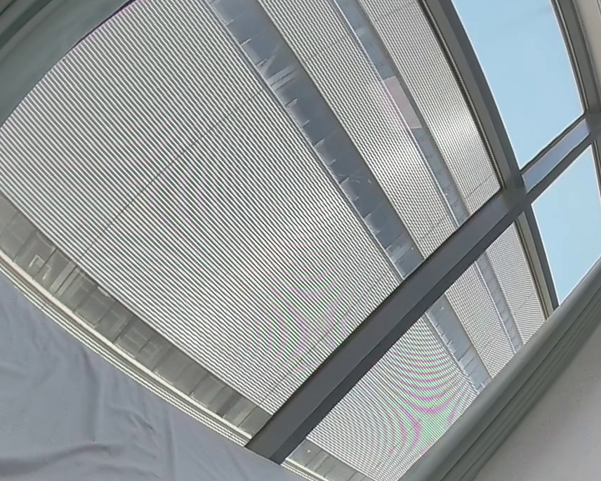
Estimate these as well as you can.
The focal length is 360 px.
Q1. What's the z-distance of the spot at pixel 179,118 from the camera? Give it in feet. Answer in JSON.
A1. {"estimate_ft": 3.7}

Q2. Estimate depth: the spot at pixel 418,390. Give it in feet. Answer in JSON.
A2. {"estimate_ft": 5.1}

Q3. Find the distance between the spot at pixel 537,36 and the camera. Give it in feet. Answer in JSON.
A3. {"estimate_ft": 5.2}

